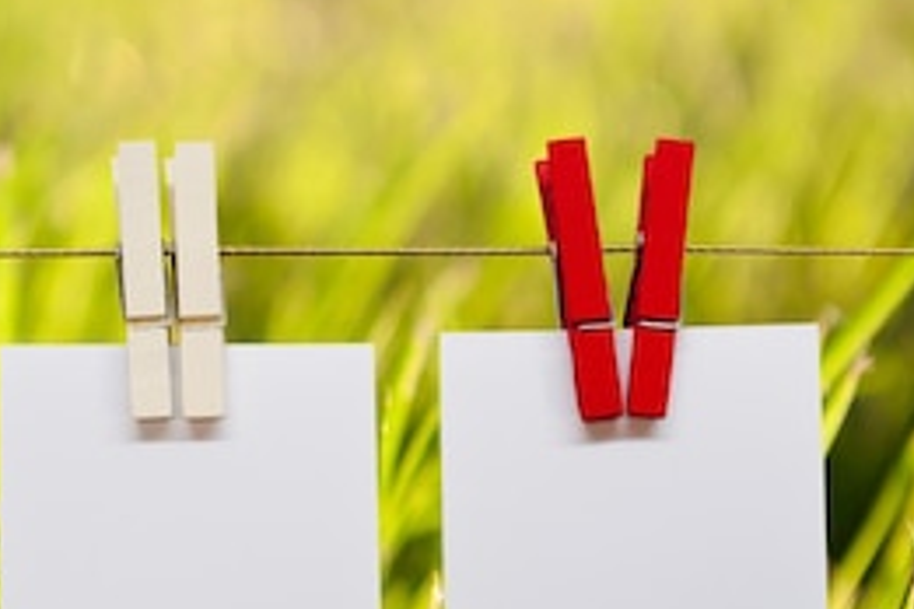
Question: Estimate depth: the red clothespin near (646, 281). I need it in centimetres.
Answer: 46.5 cm

Question: What's the biggest dimension of the red clothespin near (646, 281) in centimetres?
Answer: 3.9 cm

